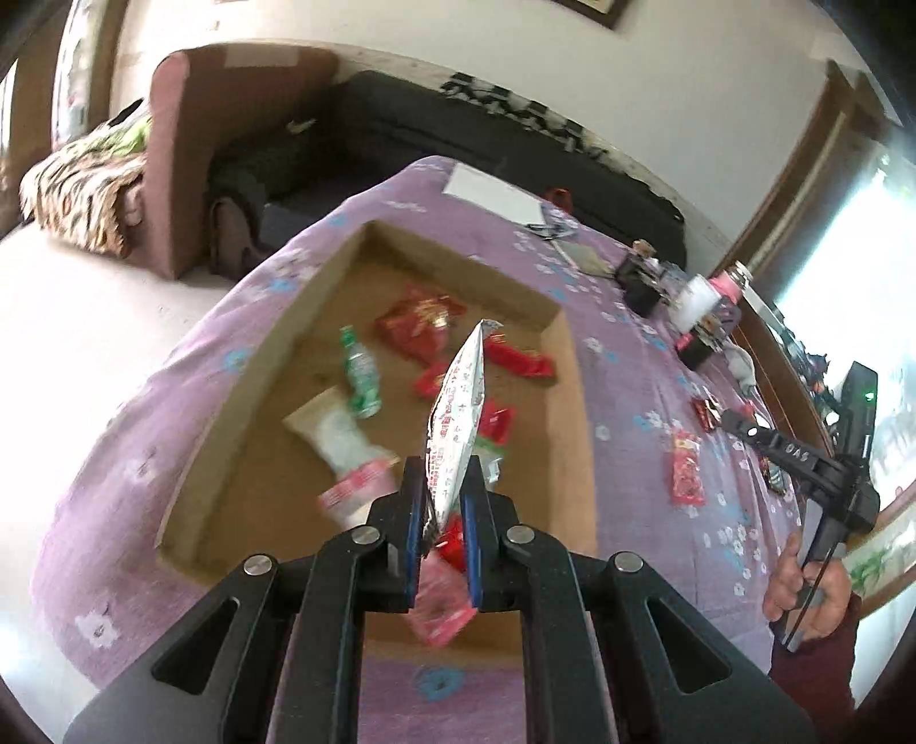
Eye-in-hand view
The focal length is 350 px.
- please estimate depth for the red snack bar @ (415, 327)
Use millimetres.
- About 251 millimetres
- Looking at the red snack bar @ (415, 327), how wide is it? Use millimetres.
- About 50 millimetres
- If you stretched a string from the cardboard box @ (252, 481) straight to the purple flowered bedspread @ (628, 378), how long would it be? Use millimetres.
- About 377 millimetres
